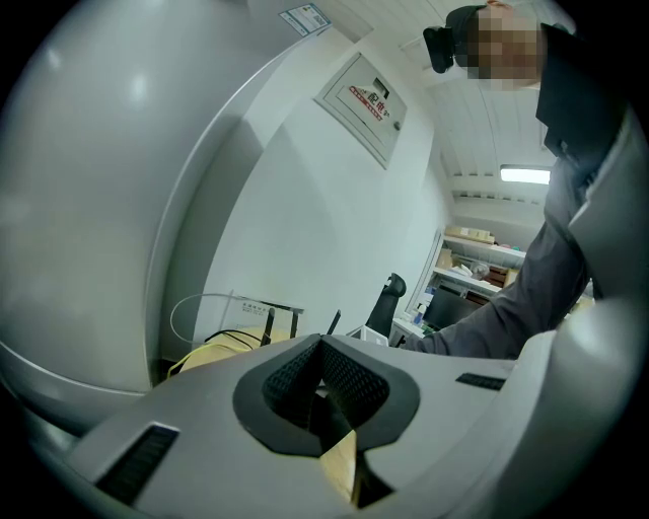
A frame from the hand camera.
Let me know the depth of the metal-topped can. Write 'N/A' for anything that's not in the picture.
N/A
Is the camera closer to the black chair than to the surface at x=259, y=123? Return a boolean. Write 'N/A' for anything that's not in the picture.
False
